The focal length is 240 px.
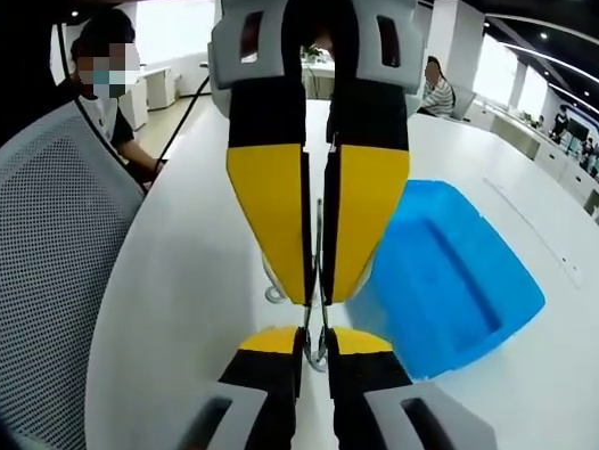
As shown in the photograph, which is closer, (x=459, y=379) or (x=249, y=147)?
(x=249, y=147)

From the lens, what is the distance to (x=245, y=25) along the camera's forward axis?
0.203 feet

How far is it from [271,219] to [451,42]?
14.573 feet

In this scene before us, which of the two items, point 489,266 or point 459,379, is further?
point 489,266

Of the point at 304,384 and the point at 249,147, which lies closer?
the point at 249,147

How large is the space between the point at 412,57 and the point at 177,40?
188.33 inches

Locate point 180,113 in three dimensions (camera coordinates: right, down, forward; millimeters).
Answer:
(-1782, -1616, 2968)

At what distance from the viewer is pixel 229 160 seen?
0.06 metres

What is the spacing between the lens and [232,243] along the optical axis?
0.698 feet

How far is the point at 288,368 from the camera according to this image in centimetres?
7.0

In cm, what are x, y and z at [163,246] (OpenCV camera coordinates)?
(-12.9, 2.1, 20.2)

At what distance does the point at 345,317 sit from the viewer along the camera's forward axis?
16.4 cm

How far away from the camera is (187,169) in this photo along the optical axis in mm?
310

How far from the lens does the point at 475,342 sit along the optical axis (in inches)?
5.40

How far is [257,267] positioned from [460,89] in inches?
98.36

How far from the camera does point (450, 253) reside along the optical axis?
21.0 cm

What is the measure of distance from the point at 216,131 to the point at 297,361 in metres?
0.44
